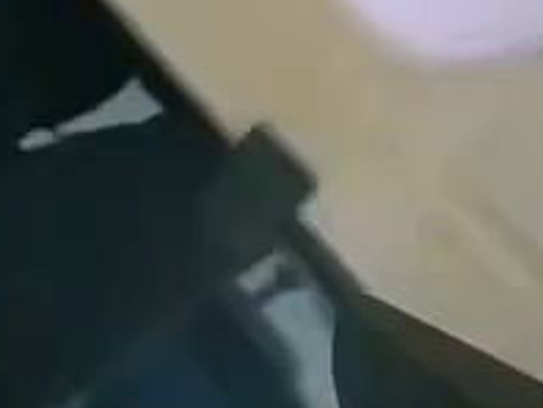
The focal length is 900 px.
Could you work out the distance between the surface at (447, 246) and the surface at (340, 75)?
5.4 cm

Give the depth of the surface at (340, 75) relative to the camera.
24.3 cm

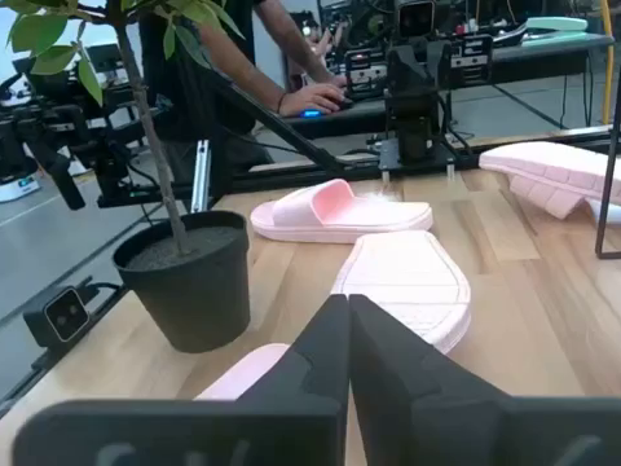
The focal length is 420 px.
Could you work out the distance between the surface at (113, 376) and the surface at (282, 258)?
23.1 cm

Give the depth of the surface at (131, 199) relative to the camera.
84.3 cm

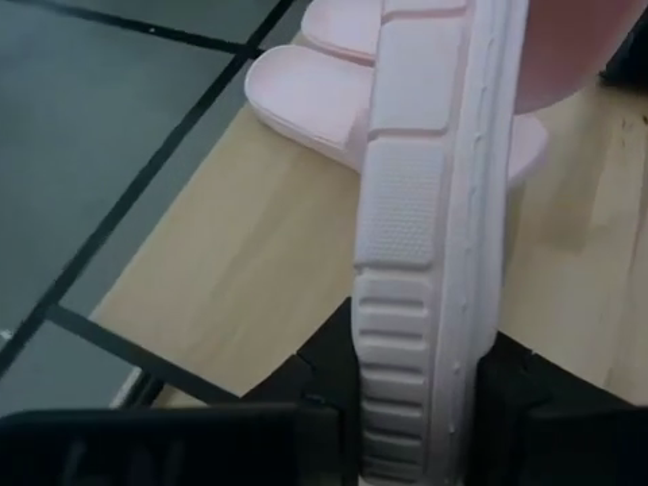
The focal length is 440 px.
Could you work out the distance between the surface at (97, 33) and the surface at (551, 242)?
254.5 cm

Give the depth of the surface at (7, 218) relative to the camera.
178.4 cm

